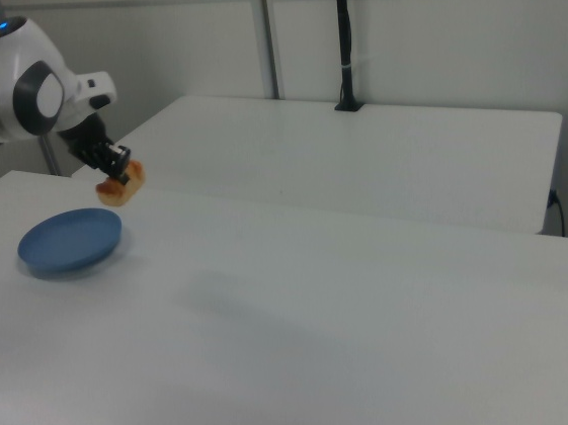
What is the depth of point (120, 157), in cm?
106.4
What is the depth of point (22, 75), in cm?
86.1
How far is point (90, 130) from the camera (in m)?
1.02
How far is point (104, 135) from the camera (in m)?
1.05
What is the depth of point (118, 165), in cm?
108.7
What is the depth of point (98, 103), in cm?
99.4
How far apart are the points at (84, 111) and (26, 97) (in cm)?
14.1
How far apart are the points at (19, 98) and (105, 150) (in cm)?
22.6
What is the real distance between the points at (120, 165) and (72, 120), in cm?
12.7
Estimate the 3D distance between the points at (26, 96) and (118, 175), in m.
0.30
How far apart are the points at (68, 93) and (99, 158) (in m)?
0.15
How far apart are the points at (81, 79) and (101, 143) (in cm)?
11.0
